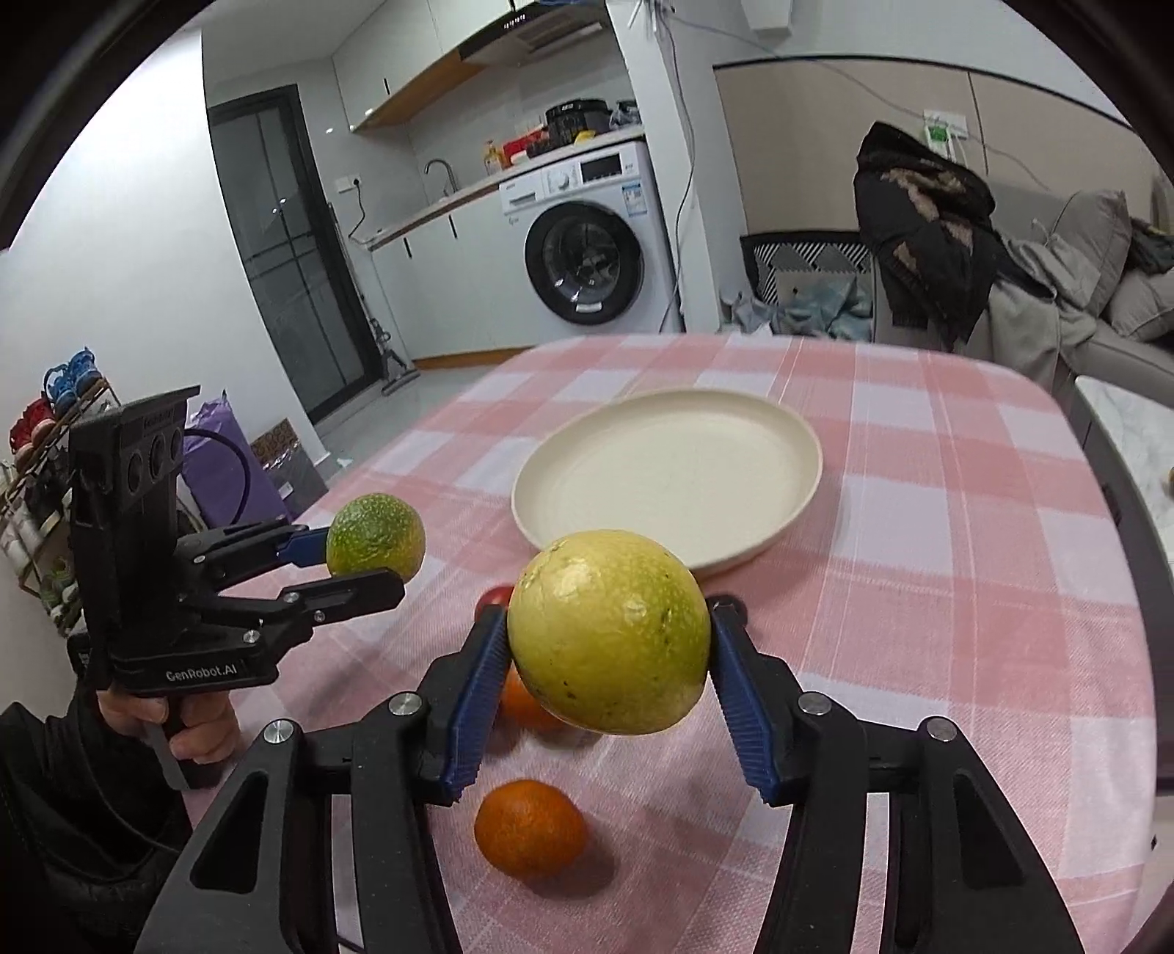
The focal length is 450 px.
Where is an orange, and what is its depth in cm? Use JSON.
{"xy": [527, 829], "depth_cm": 12.1}
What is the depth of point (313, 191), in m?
1.65
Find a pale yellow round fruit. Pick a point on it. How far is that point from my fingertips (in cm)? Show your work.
Where the fingertips would meet: pixel (611, 631), depth: about 12.9 cm
Pale yellow round fruit: pixel (609, 617), depth: about 9.8 cm
Ahead = object depth - fingertip depth = 9.8 - 12.9 = -3.1 cm
Right of the fingertips: about -0.1 cm
Down from the fingertips: about -1.2 cm
Distance = sqrt(ahead^2 + right^2 + down^2) = sqrt((-3.1)^2 + (-0.1)^2 + (-1.2)^2) = 3.3 cm
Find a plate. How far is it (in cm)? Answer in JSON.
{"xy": [711, 475], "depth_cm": 30.0}
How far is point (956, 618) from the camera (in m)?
0.17
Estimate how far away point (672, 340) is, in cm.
55.0
